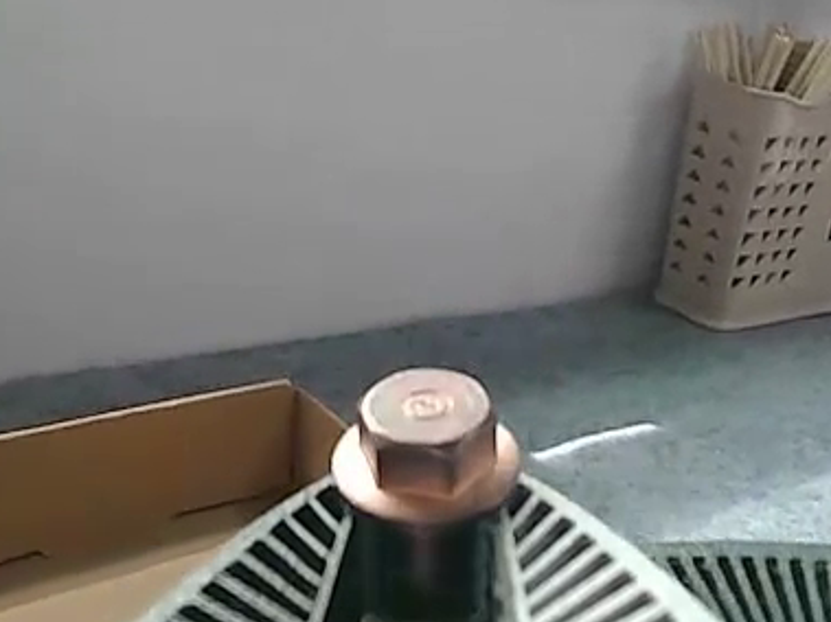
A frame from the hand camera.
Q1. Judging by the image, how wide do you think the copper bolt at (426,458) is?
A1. 2.3 cm

